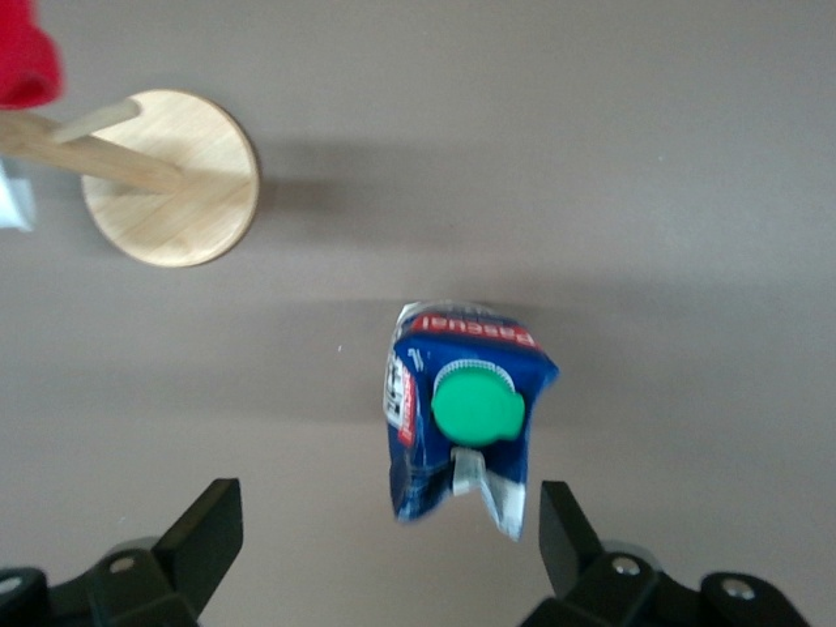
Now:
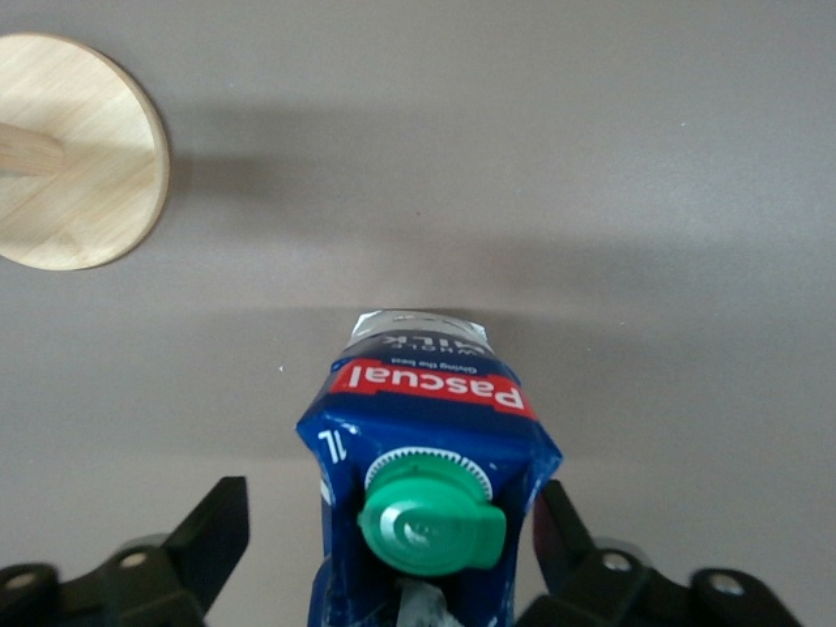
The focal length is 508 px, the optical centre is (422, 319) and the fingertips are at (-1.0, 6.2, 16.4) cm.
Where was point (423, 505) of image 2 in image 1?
[472, 394]
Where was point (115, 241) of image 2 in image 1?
[216, 244]
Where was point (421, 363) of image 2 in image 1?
[466, 317]
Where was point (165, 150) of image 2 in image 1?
[257, 176]
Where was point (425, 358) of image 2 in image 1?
[468, 316]
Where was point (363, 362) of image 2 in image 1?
[429, 315]
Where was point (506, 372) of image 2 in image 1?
[522, 330]
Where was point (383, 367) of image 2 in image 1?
[442, 318]
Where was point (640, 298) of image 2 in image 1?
[628, 295]
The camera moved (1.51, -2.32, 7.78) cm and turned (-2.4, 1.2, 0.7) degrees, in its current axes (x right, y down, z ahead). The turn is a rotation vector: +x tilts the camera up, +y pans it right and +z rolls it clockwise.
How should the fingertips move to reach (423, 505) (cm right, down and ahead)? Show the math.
Same point in image 1: (472, 394)
Lens distortion: small
With the camera's turn undone = (472, 394) rotated by (2.4, -1.2, -0.7) degrees = (462, 372)
Disparity in y = 372 − 505 = -133 px
Pixels from centre = 372 − 319 = 53 px
Depth = (focal length × move down − pixels from centre × move ahead) ÷ disparity = (508 × (-2.32) − 53 × 7.78) ÷ (-133) = (-1178.56 − 412.34) ÷ (-133) = -1590.9 ÷ (-133) = 12.0 cm
Right of the camera = (x − centre x) × depth ÷ focal length = (423 − 422) × 12.0 ÷ 508 = 0.0 cm
Down from the camera = (y − centre y) × depth ÷ focal length = (505 − 319) × 12.0 ÷ 508 = 4.4 cm
From the fingertips = (right, down, depth) − fingertips = (0.0, 4.4, 12.0) − (-1.0, 6.2, 16.4) = (1.0, -1.8, -4.4) cm
Between the fingers? no
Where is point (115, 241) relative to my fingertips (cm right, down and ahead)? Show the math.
Same point in image 1: (216, 244)
Lens distortion: small
With the camera's turn undone = (216, 244) rotated by (2.4, -1.2, -0.7) degrees = (201, 224)
Disparity in x = 201 − 115 = 86 px
Pixels from centre = 201 − 422 = -221 px
Depth = (focal length × move right − pixels from centre × move ahead) ÷ disparity = (508 × 1.51 − (-221) × 7.78) ÷ 86 = (767.08 − (-1719.38)) ÷ 86 = 2486.46 ÷ 86 = 28.9 cm
Right of the camera ≈ -17.6 cm
Down from the camera ≈ -4.5 cm
From the fingertips = (right, down, depth) − fingertips = (-17.6, -4.5, 28.9) − (-1.0, 6.2, 16.4) = (-16.6, -10.7, 12.5) cm
Between the fingers? no
